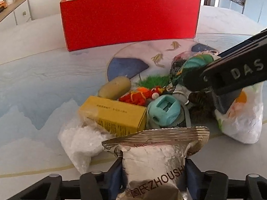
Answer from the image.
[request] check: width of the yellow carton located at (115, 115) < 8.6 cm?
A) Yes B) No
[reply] A
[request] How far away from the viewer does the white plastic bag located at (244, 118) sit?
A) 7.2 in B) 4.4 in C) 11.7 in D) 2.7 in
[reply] A
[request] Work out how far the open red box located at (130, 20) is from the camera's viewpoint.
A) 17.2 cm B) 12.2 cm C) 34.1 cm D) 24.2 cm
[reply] C
